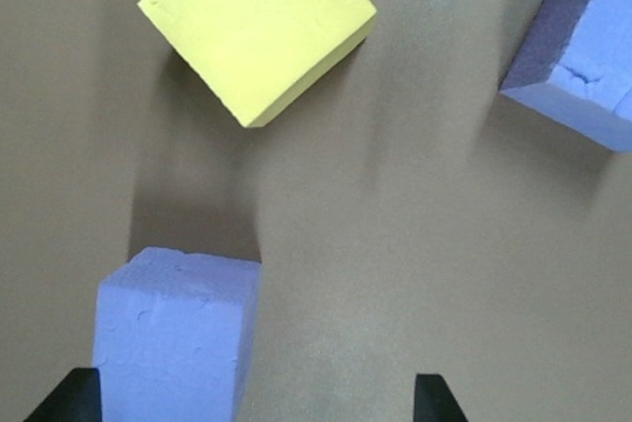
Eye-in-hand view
If the robot picked up the yellow block @ (262, 10), it would carry it to the blue block @ (623, 58) by moving it to the right in the frame.
Direction to move the gripper sideways, toward the small matte purple foam cube @ (175, 317): left.
The blue block @ (623, 58) is the target; the vertical direction the small matte purple foam cube @ (175, 317) needs to travel in the image is up.
the on-screen vertical direction for getting the yellow block @ (262, 10) to the small matte purple foam cube @ (175, 317) is down
